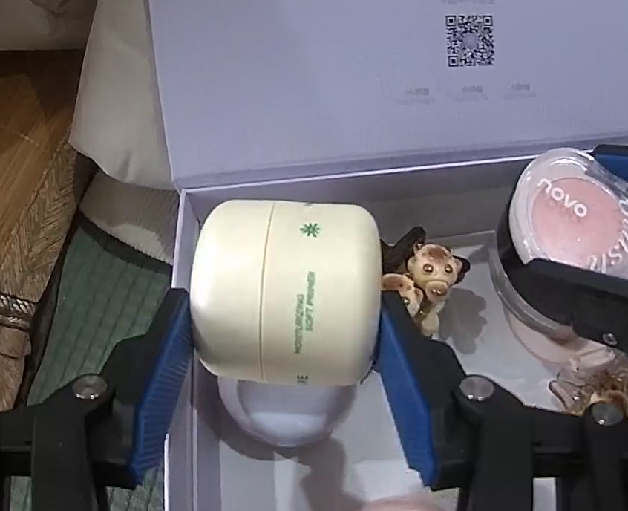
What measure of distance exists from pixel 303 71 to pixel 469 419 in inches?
4.70

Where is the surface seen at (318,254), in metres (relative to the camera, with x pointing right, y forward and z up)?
(0.001, 0.111, 0.000)

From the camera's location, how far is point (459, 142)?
155 mm

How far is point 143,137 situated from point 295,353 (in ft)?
0.362

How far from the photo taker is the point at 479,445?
69 millimetres

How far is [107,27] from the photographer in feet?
0.476

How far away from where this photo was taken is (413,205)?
176 millimetres

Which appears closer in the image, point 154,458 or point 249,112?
point 154,458

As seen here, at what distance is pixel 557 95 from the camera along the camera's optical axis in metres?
0.144

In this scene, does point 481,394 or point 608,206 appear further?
point 608,206

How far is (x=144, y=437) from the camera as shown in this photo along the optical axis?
2.90 inches

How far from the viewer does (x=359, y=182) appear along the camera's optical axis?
16.5 cm

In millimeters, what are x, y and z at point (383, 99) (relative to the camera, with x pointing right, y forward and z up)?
(24, 149, 53)

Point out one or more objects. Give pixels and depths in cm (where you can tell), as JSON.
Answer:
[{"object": "hair clip", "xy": [607, 385]}, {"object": "cream jar", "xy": [288, 293], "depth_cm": 10.9}]

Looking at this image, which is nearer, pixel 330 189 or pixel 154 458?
pixel 154 458

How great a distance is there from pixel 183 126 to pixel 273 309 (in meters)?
0.084

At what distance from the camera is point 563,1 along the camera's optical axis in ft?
0.416

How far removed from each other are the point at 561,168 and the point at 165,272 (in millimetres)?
178
